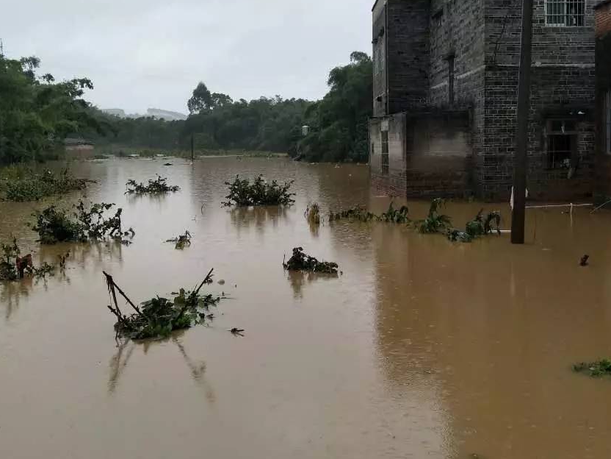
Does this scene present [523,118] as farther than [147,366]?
Yes

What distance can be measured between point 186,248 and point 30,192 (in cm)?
1252

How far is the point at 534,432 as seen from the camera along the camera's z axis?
15.8ft

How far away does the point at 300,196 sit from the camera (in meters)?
25.2

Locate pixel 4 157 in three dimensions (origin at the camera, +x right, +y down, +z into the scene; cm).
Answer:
(-1835, -446, 4823)

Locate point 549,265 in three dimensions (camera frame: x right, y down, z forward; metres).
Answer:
(3.43, 0.50, 10.63)

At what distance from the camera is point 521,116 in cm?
1209

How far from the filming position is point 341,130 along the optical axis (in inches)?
2248

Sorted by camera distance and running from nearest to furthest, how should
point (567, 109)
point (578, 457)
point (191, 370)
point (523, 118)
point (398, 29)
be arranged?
point (578, 457), point (191, 370), point (523, 118), point (567, 109), point (398, 29)

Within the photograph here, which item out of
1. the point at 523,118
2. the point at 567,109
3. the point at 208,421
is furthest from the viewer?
the point at 567,109

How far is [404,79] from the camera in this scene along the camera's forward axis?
2779 cm

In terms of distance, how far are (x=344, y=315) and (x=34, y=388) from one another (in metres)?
3.23

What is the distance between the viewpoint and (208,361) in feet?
21.8

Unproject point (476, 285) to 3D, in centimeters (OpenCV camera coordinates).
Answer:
(212, 69, 942)

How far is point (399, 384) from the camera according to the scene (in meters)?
5.85

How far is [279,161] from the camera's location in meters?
65.0

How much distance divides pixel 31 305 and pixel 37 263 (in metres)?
3.06

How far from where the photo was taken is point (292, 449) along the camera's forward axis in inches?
186

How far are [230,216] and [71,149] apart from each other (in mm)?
67030

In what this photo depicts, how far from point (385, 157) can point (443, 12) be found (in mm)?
5261

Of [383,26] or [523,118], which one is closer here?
[523,118]

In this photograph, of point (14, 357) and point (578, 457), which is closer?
point (578, 457)

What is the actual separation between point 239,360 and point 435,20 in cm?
2181
